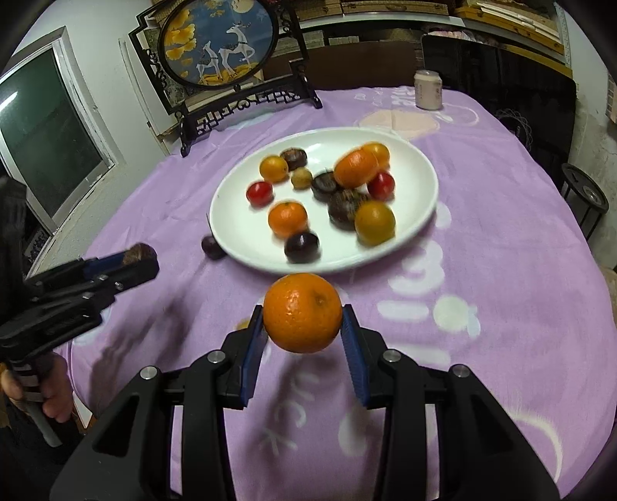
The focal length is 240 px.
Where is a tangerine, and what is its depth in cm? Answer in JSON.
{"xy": [303, 310], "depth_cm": 10.0}
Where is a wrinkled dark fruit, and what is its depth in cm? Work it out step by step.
Location: (300, 246)
Endpoints: (284, 247), (319, 247)
Apparent size = 319 - 284 = 35 px
Physical size ≈ 2.8 cm
Depth = focal length · physical size / apparent size = 240 · 2.8 / 35 = 19.2 cm
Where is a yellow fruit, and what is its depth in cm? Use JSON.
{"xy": [376, 223], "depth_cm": 18.1}
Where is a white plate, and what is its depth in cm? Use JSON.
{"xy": [241, 230], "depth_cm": 25.3}
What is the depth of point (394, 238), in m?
0.17
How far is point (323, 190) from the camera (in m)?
0.24
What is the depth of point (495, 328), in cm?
13.0
